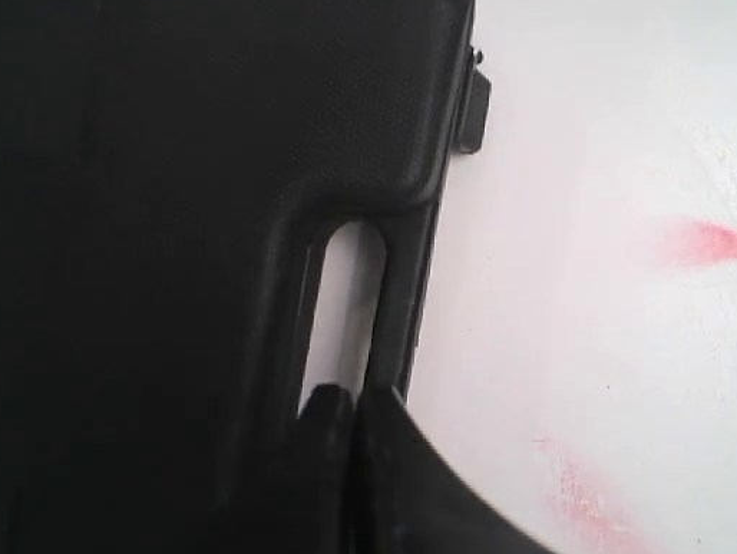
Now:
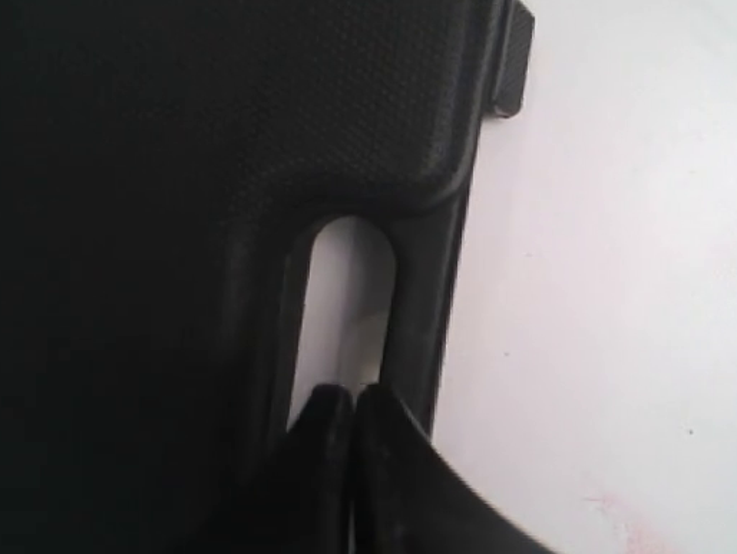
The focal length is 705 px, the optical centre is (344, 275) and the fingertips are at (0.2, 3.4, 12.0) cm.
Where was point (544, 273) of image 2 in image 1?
[499, 269]
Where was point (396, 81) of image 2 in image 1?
[387, 113]
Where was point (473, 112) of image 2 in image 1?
[442, 138]
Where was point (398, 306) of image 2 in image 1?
[385, 289]
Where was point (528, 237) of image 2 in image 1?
[487, 243]
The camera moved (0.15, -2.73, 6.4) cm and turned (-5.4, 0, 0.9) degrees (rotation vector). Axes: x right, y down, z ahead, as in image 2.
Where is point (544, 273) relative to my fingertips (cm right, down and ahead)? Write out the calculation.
Same point in image 1: (499, 269)
Lens distortion: small
With the camera's turn undone = (499, 269) rotated by (5.4, 0, -0.9) degrees = (499, 200)
Shift in y = 200 − 273 = -73 px
Pixels from centre = 200 − 275 = -75 px
Depth = (focal length × move down − pixels from centre × move ahead) ÷ shift = (705 × (-2.73) − (-75) × 6.4) ÷ (-73) = (-1924.65 − (-480)) ÷ (-73) = -1444.65 ÷ (-73) = 19.8 cm
Right of the camera = (x − centre x) × depth ÷ focal length = (544 − 344) × 19.8 ÷ 705 = 5.6 cm
Down from the camera = (y − centre y) × depth ÷ focal length = (273 − 275) × 19.8 ÷ 705 = -0.1 cm
From the fingertips = (right, down, depth) − fingertips = (5.6, -0.1, 19.8) − (0.2, 3.4, 12.0) = (5.4, -3.5, 7.8) cm
Would closing now pinch that exact spot? no
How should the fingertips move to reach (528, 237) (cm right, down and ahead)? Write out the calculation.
Same point in image 1: (487, 243)
Lens distortion: small
With the camera's turn undone = (487, 243) rotated by (5.4, 0, -0.9) degrees = (487, 174)
Shift in y = 174 − 237 = -63 px
Pixels from centre = 174 − 275 = -101 px
Depth = (focal length × move down − pixels from centre × move ahead) ÷ shift = (705 × (-2.73) − (-101) × 6.4) ÷ (-63) = (-1924.65 − (-646.4)) ÷ (-63) = -1278.25 ÷ (-63) = 20.3 cm
Right of the camera = (x − centre x) × depth ÷ focal length = (528 − 344) × 20.3 ÷ 705 = 5.3 cm
Down from the camera = (y − centre y) × depth ÷ focal length = (237 − 275) × 20.3 ÷ 705 = -1.1 cm
From the fingertips = (right, down, depth) − fingertips = (5.3, -1.1, 20.3) − (0.2, 3.4, 12.0) = (5.1, -4.5, 8.3) cm
Would closing now pinch that exact spot? no
